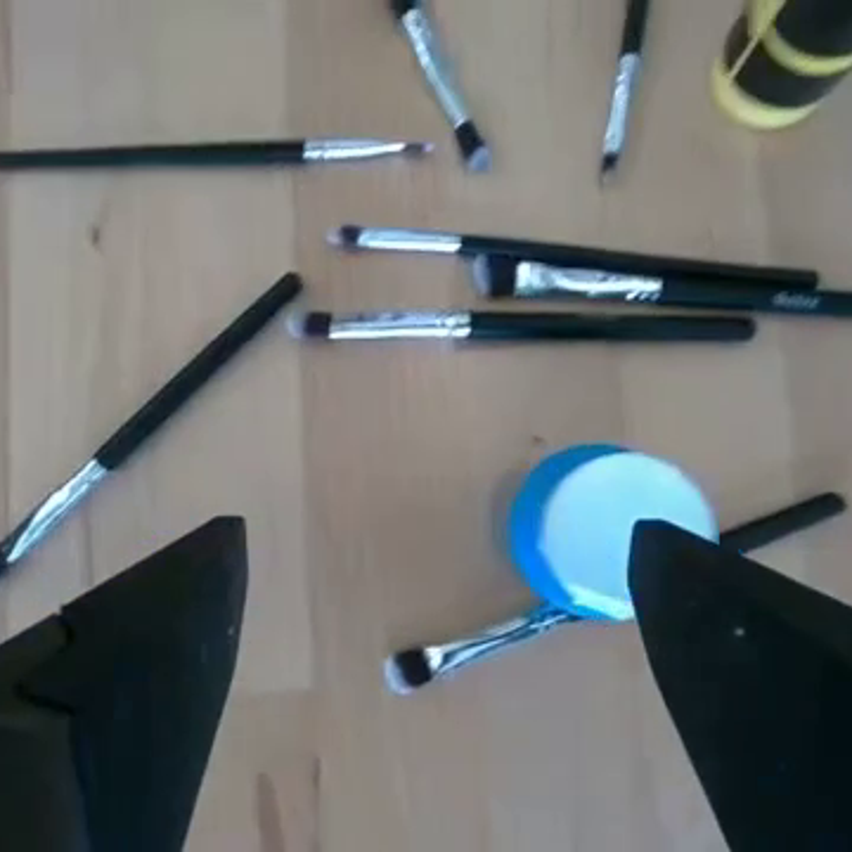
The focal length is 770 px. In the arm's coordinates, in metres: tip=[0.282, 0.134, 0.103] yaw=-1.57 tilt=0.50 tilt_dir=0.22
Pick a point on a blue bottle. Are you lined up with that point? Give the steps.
Blue bottle: at (611, 531)
Going straight down, the gripper lands at: (459, 535)
Error right in the picture ≈ 0.026 m
Error up in the picture ≈ 0.003 m
Picture right, in the arm's axes = (cos(yaw), sin(yaw)) = (cos(-1.57), sin(-1.57)) = (0.001, -1.000)
Picture up, in the arm's axes = (-sin(yaw), cos(yaw)) = (1.000, 0.001)
Move = error right * picture right + error up * picture up = 0.026 * (0.001, -1.000) + 0.003 * (1.000, 0.001) = (0.003, -0.026) m
Goal = tip + move = (0.282, 0.134) + (0.003, -0.026) = (0.285, 0.108) m
Length of the move = sqrt(0.003^2 + (-0.026)^2) = 0.026 m
Lined up (within 0.02 m)? 0.026 >= 0.02, so no
